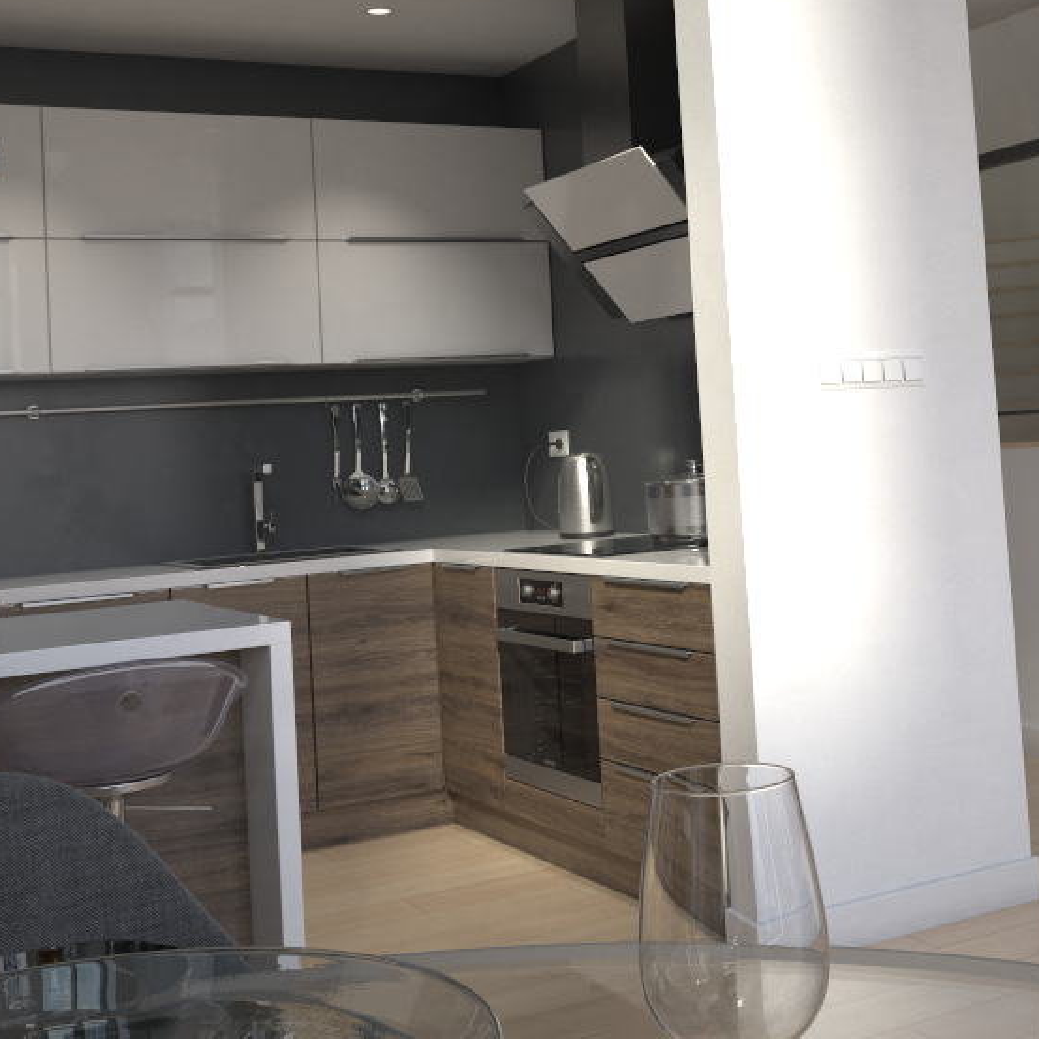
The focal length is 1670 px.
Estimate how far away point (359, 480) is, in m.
5.646
